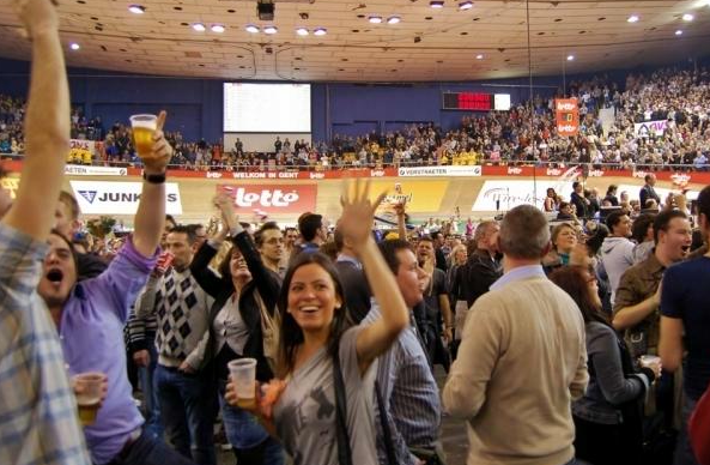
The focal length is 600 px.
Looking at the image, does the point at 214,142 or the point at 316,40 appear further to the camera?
the point at 214,142

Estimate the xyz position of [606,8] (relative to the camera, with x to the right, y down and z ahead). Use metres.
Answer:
(7.40, -6.57, 17.74)

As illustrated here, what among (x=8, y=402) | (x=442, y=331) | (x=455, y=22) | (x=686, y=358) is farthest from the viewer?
(x=455, y=22)

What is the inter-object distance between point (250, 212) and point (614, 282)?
1621cm

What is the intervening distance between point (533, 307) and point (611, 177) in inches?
719

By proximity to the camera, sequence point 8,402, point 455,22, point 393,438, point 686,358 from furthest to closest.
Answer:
1. point 455,22
2. point 686,358
3. point 393,438
4. point 8,402

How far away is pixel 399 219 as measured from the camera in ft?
13.7

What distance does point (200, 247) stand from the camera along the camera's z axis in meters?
3.50

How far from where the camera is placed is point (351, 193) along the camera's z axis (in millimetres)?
1711

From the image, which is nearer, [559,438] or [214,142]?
[559,438]

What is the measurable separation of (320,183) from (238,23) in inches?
227

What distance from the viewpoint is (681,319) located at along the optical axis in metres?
2.37

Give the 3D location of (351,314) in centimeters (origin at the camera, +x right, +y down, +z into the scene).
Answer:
(-1, 30, 223)

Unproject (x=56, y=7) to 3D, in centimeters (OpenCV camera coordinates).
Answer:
(-65, -49, 133)

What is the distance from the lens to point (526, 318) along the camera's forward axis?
2.02 metres

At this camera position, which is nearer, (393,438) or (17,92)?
(393,438)

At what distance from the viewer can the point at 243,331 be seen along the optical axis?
3269mm

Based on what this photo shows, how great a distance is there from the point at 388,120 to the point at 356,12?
1107 cm

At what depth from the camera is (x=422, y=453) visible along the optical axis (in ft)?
7.05

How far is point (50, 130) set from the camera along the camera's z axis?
1.21 meters

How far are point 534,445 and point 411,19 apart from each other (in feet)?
58.4

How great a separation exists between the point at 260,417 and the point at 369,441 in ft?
1.16

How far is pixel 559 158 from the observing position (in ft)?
69.2
